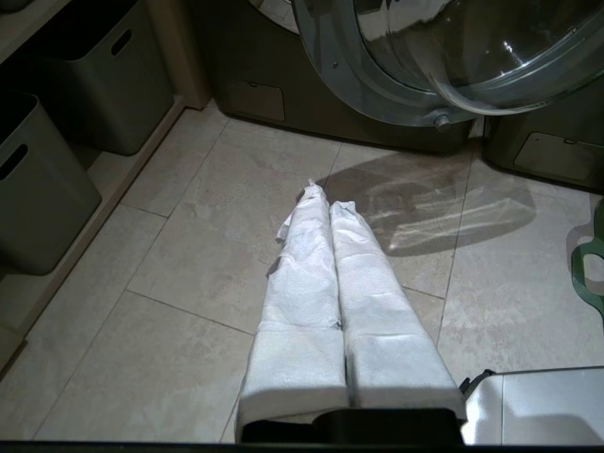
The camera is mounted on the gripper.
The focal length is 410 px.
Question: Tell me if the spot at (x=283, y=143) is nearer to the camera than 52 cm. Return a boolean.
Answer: false

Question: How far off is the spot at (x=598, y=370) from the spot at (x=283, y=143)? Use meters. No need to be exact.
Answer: 0.85 m

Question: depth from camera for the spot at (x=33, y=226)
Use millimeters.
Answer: 814 mm

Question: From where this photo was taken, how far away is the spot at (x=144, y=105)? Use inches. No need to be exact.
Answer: 41 in

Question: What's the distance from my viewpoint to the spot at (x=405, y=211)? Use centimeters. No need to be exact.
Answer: 100 cm

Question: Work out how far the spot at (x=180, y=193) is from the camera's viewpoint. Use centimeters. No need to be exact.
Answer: 105 cm

